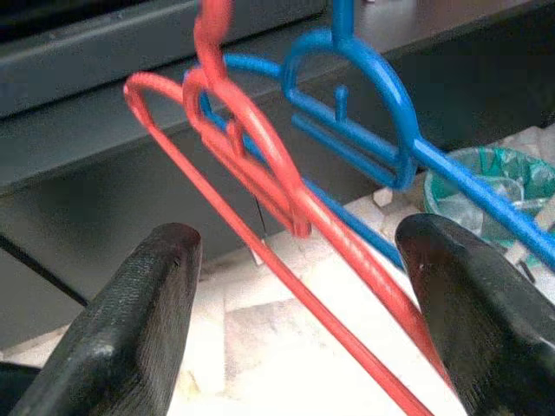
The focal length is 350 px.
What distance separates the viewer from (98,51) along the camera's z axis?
1.839 ft

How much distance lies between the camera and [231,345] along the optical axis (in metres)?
0.832

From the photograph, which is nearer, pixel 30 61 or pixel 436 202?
pixel 30 61

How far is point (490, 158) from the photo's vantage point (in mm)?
775

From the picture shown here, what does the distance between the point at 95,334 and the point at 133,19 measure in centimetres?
62.3

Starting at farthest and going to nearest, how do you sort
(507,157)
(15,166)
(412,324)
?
1. (507,157)
2. (15,166)
3. (412,324)

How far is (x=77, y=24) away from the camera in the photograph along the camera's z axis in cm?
58.5

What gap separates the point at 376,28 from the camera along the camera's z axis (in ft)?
1.940

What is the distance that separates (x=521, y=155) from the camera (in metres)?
0.751

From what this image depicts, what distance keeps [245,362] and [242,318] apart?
106mm

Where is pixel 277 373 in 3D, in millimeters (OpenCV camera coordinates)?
(-10, 372, 779)

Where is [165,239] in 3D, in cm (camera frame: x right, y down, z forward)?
(-2.7, 0.8, 8.3)

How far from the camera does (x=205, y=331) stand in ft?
2.823

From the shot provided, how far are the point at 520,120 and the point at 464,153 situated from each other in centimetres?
16.5

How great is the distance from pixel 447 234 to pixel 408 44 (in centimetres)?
54.9

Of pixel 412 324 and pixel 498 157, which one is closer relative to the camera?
pixel 412 324

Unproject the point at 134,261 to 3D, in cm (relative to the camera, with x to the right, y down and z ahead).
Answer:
(-3.0, 1.1, 7.2)

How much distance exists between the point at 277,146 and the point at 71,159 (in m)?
0.447

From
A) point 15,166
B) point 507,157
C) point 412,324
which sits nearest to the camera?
point 412,324

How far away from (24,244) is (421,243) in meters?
0.614

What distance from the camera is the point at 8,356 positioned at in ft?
2.852

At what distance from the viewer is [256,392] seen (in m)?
0.761

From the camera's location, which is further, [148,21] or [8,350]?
[8,350]
